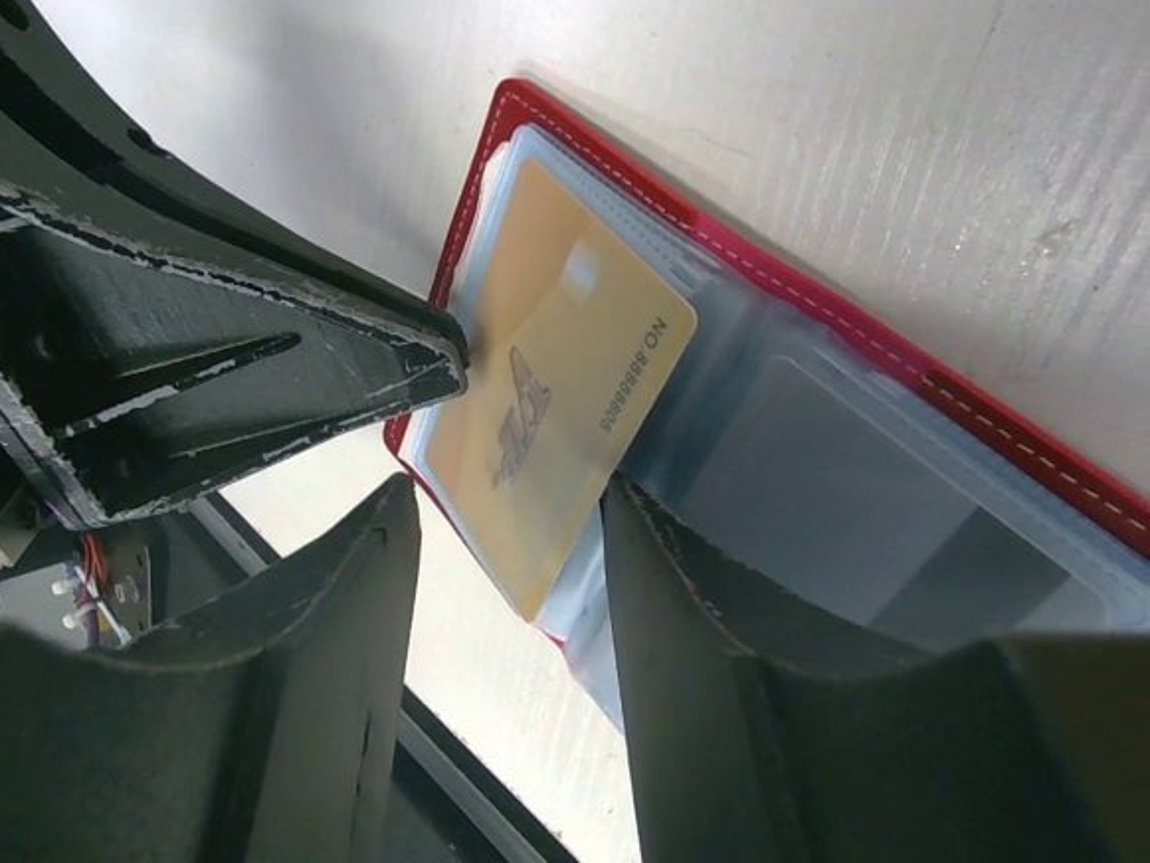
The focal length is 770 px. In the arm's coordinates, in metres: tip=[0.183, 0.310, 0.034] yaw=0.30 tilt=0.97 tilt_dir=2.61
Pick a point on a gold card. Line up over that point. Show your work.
Gold card: pixel (584, 333)
Where the gripper would land: (573, 468)
Offset right in the image ~ 0.002 m
Offset up in the image ~ 0.029 m
Image right, in the arm's axes = (cos(yaw), sin(yaw)) = (cos(0.30), sin(0.30)) = (0.955, 0.296)
Image up, in the arm's axes = (-sin(yaw), cos(yaw)) = (-0.296, 0.955)
Move = offset right * image right + offset up * image up = 0.002 * (0.955, 0.296) + 0.029 * (-0.296, 0.955) = (-0.007, 0.028) m
Target = tip + move = (0.183, 0.310) + (-0.007, 0.028) = (0.176, 0.338) m
Distance to move = sqrt((-0.007)**2 + 0.028**2) = 0.029 m
Lined up before the move (within 0.02 m)? 0.029 >= 0.02, so no
